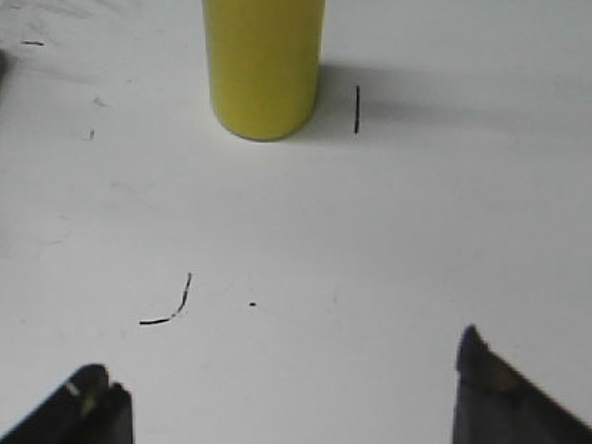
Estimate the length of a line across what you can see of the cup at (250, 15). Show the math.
Physical size ~ 5.8 cm
Endpoints: (204, 15), (323, 15)
Size in pixels = 323 - 204 = 119 px
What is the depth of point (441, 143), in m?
0.415
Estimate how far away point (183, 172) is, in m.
0.397
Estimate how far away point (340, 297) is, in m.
0.358
